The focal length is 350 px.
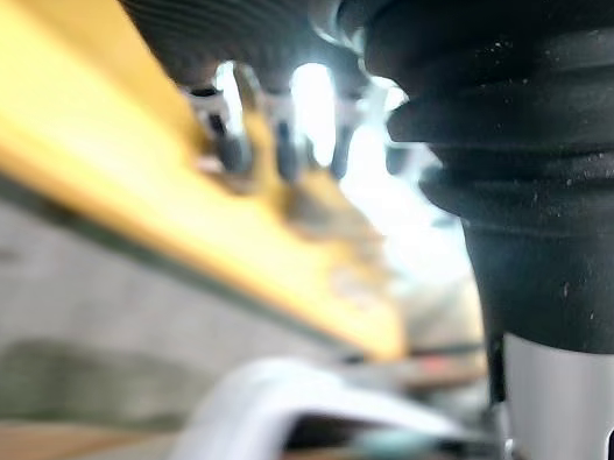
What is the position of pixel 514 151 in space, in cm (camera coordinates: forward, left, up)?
(6.3, -3.6, 1.4)

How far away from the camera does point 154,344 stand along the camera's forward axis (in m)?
0.596

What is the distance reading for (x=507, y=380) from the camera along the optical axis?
0.301 feet

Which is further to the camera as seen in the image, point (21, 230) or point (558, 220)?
point (21, 230)

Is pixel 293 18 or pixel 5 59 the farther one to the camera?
pixel 5 59

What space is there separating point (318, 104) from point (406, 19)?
0.071m

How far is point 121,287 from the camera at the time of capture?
57.6 centimetres

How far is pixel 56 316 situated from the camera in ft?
1.585

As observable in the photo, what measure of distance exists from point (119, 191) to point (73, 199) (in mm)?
61

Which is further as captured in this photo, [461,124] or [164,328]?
[164,328]

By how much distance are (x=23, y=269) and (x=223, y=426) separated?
461mm

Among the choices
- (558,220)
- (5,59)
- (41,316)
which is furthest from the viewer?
(41,316)

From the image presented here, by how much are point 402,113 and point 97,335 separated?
1.941 feet

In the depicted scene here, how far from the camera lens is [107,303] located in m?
0.549

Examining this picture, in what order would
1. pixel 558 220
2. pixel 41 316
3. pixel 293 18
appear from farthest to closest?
pixel 41 316 → pixel 293 18 → pixel 558 220

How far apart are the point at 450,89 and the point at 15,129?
1.351 ft

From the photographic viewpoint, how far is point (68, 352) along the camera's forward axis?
481 millimetres

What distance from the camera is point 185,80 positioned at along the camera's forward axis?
11.4cm

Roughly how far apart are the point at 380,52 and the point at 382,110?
53 mm

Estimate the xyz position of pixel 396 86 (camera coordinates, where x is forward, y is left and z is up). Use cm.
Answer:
(7.9, -2.0, 3.1)

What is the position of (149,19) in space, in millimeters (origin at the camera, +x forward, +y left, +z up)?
(85, 37, 50)

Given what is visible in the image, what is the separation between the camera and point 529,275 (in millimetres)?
75

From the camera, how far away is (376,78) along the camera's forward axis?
8.0cm
